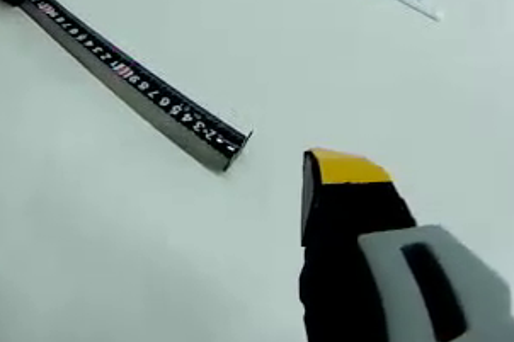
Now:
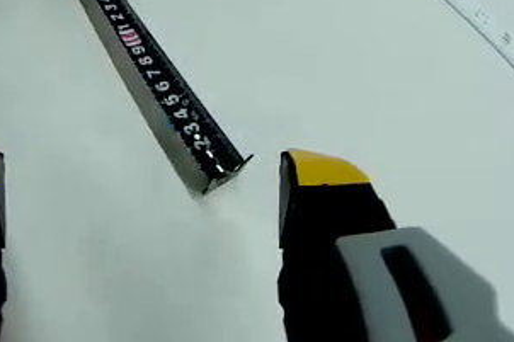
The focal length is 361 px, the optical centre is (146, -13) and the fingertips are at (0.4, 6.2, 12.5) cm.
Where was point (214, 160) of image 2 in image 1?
[225, 143]
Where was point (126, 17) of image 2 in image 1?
[113, 55]
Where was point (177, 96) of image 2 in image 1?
[179, 105]
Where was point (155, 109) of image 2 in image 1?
[165, 120]
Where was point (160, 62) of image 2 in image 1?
[155, 83]
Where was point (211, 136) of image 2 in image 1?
[215, 127]
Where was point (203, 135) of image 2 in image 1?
[209, 128]
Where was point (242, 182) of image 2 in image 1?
[248, 155]
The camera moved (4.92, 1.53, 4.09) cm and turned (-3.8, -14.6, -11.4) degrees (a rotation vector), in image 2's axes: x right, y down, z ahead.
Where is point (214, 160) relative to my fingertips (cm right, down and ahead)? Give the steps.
In image 1: (225, 143)
Lens distortion: significant, but it mostly cancels in the depth
Without the rotation = (225, 143) rotated by (3.8, 14.6, 11.4) degrees = (292, 149)
Parallax in x = 292 - 214 = 78 px
Pixels from centre = 292 - 146 = 146 px
Depth = (focal length * move right - pixels from centre * move ahead) / parallax = (361 * 4.92 - 146 * 4.09) / 78 = (1776.12 - 597.14) / 78 = 1178.98 / 78 = 15.1 cm
Right of the camera: about 3.2 cm
Down from the camera: about 8.0 cm
Offset = (right, down, depth) - fingertips = (3.2, 8.0, 15.1) - (0.4, 6.2, 12.5) = (2.8, 1.8, 2.6) cm
Between the fingers? no
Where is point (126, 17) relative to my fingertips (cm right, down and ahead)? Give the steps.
In image 1: (113, 55)
Lens distortion: small
Without the rotation = (113, 55) rotated by (3.8, 14.6, 11.4) degrees = (194, 32)
Parallax in x = 194 - 126 = 68 px
Pixels from centre = 194 - 146 = 48 px
Depth = (focal length * move right - pixels from centre * move ahead) / parallax = (361 * 4.92 - 48 * 4.09) / 68 = (1776.12 - 196.32) / 68 = 1579.8 / 68 = 23.2 cm
Right of the camera = (x - centre x) * depth / focal length = (126 - 146) * 23.2 / 361 = -1.3 cm
Down from the camera = (y - centre y) * depth / focal length = (17 - (-13)) * 23.2 / 361 = 1.9 cm
Offset = (right, down, depth) - fingertips = (-1.3, 1.9, 23.2) - (0.4, 6.2, 12.5) = (-1.7, -4.3, 10.7) cm
Between the fingers? no
